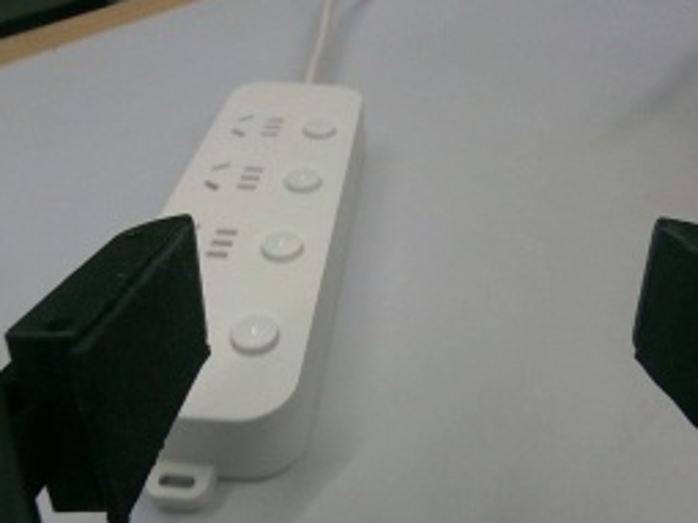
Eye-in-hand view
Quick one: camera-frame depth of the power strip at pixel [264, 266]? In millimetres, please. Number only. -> 213
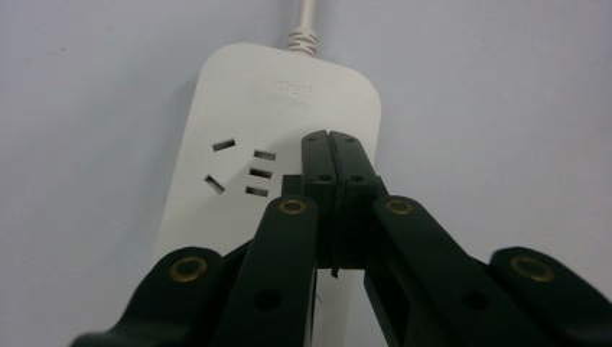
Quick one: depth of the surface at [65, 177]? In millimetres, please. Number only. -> 129
